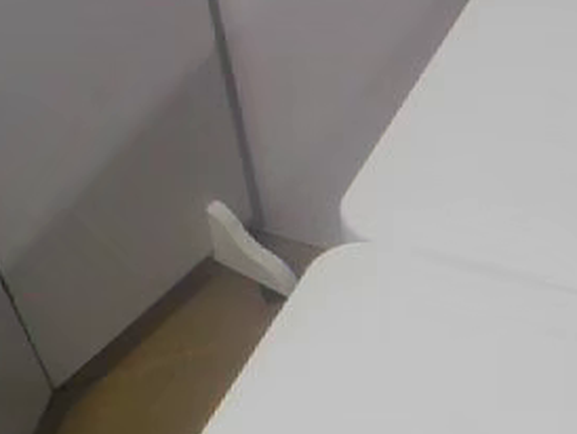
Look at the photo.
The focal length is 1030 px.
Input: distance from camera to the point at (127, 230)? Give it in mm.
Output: 1289
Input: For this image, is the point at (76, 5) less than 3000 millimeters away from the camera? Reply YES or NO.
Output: YES
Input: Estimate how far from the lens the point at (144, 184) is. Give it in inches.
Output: 51
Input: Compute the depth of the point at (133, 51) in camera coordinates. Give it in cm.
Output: 118
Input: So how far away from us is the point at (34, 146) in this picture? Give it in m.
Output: 1.11
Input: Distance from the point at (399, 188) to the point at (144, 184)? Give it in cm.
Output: 76
